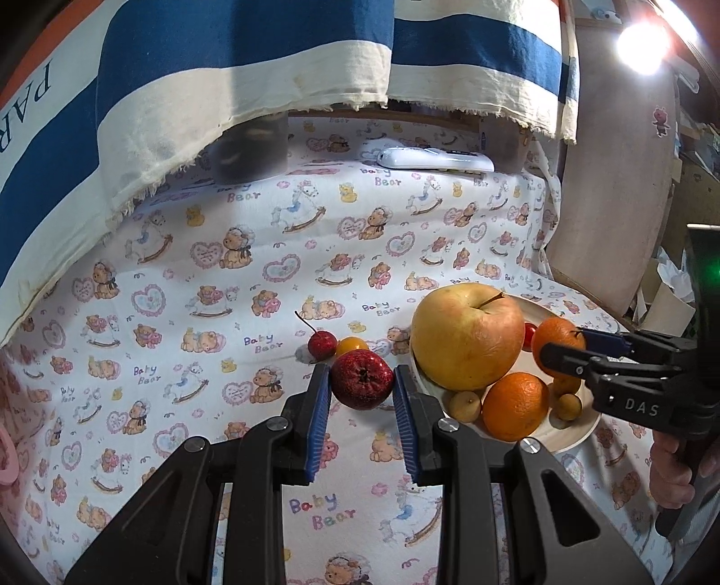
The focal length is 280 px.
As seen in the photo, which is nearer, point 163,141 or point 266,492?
point 266,492

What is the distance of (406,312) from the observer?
0.989ft

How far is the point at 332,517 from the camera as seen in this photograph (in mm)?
132

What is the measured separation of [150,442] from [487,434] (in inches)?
10.31

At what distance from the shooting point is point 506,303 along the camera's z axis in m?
0.179

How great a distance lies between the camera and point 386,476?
15.7 cm

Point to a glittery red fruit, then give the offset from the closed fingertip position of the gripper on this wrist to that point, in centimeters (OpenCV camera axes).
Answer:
[362,380], offset (0.2, -0.2, -1.9)

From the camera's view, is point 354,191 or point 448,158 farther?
point 448,158

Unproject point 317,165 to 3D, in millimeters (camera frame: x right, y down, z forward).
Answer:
(-42, -140, 262)

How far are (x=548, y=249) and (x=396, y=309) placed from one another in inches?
13.86

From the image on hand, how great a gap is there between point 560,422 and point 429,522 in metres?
0.137

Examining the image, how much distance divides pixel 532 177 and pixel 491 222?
121 mm

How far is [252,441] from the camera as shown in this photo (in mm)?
68

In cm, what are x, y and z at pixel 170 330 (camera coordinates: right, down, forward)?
(-18.5, 2.9, 22.7)

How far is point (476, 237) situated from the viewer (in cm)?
35.8

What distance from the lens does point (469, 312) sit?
17.1cm

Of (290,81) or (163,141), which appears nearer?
(163,141)

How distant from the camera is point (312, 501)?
0.462 ft
